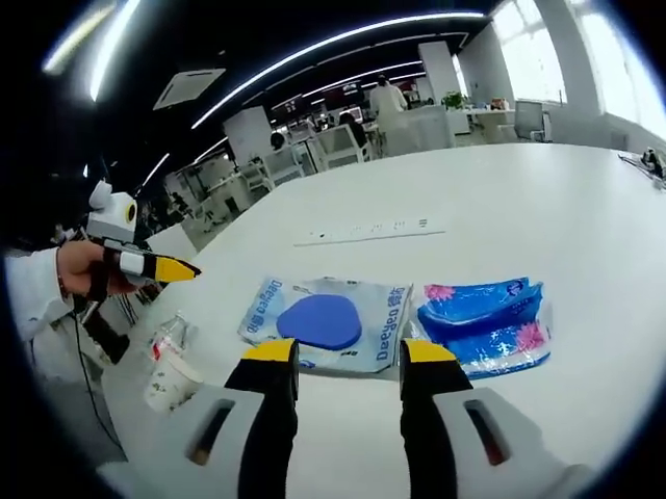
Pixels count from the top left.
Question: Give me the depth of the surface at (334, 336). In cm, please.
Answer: Roughly 21.9cm.

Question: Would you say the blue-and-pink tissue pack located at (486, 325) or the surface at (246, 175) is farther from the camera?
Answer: The surface at (246, 175).

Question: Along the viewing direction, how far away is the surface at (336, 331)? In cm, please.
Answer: Roughly 22.5cm.

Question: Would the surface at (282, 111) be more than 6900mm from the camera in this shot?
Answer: Nope.

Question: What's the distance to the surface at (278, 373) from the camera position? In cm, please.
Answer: Roughly 7.2cm.

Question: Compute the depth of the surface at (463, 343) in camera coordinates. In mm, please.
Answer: Roughly 165mm.

